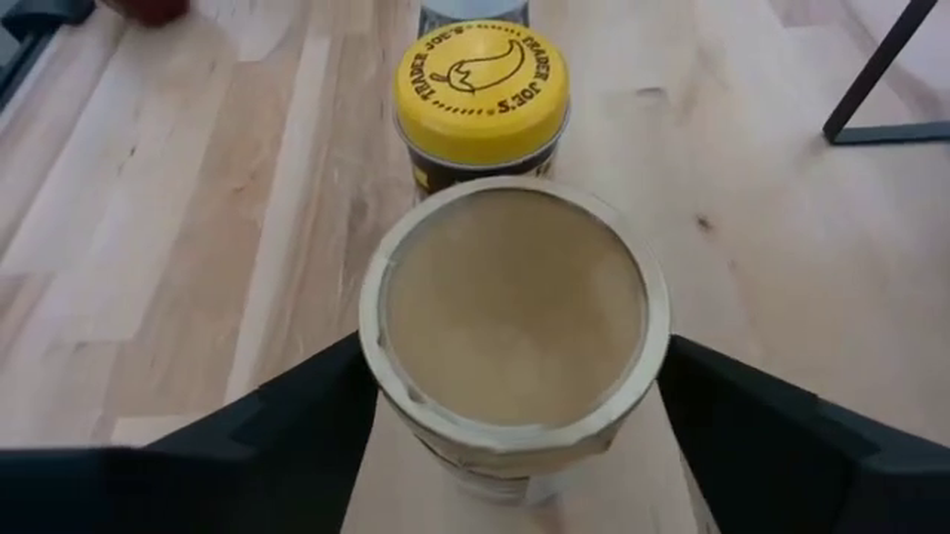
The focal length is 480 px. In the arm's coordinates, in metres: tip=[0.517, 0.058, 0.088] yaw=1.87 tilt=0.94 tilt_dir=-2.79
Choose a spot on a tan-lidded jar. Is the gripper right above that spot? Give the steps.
Tan-lidded jar: pixel (512, 319)
Spot straight below the gripper: (523, 368)
Gap right in the picture: about -0.002 m
Gap up in the picture: about 0.011 m
Picture right, in the arm's axes = (cos(yaw), sin(yaw)) = (cos(1.87), sin(1.87)) = (-0.295, 0.956)
Picture up, in the arm's axes = (-sin(yaw), cos(yaw)) = (-0.956, -0.295)
Move = gap right * picture right + gap up * picture up = -0.002 * (-0.295, 0.956) + 0.011 * (-0.956, -0.295) = (-0.010, -0.005) m
New position = tip + move = (0.517, 0.058) + (-0.010, -0.005) = (0.507, 0.053) m
Distance to move = sqrt((-0.010)^2 + (-0.005)^2) = 0.011 m
Lined up (within 0.02 m)? 0.011 < 0.02, so yes
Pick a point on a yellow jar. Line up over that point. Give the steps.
Yellow jar: pixel (478, 91)
Spot straight below the gripper: (523, 368)
Gap right in the picture: about -0.008 m
Gap up in the picture: about 0.062 m
Picture right, in the arm's axes = (cos(yaw), sin(yaw)) = (cos(1.87), sin(1.87)) = (-0.295, 0.956)
Picture up, in the arm's axes = (-sin(yaw), cos(yaw)) = (-0.956, -0.295)
Move = gap right * picture right + gap up * picture up = -0.008 * (-0.295, 0.956) + 0.062 * (-0.956, -0.295) = (-0.057, -0.026) m
New position = tip + move = (0.517, 0.058) + (-0.057, -0.026) = (0.460, 0.032) m
Distance to move = sqrt((-0.057)^2 + (-0.026)^2) = 0.063 m
Lined up to begin with (within 0.02 m)? 0.063 >= 0.02, so no
